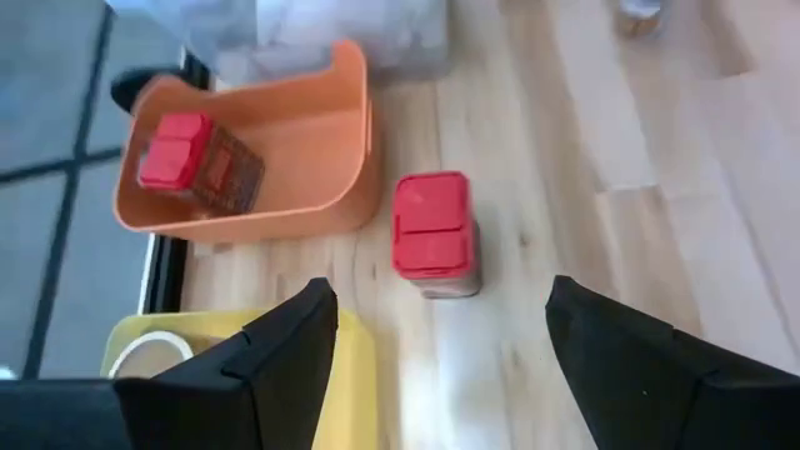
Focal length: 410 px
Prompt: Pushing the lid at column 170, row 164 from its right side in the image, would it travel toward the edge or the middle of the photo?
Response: the edge

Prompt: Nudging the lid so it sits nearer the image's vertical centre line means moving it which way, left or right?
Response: right

